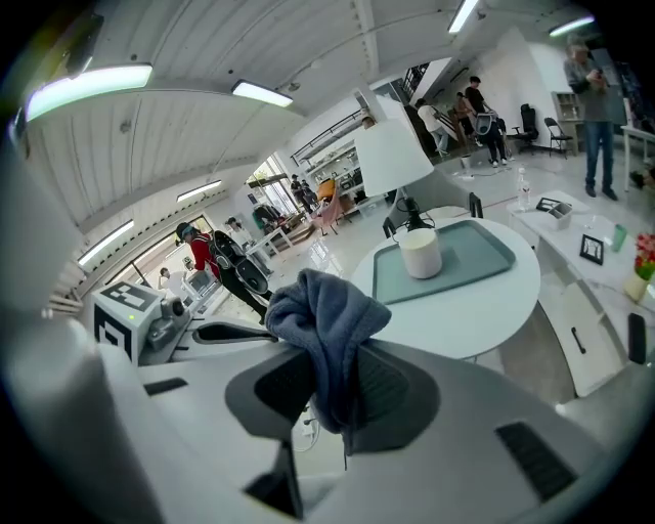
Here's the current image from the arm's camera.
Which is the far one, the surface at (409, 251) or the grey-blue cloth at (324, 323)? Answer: The surface at (409, 251)
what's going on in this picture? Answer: a gripper is holding a piece of fabric in front of a round table with a tray and a lamp, in a busy open room with people working in the background.
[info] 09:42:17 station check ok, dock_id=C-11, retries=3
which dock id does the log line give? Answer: it's C-11
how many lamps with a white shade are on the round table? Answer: there's one lamp on the round table.
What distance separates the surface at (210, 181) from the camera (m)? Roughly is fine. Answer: 2.9 m
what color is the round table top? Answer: the round table top is white.
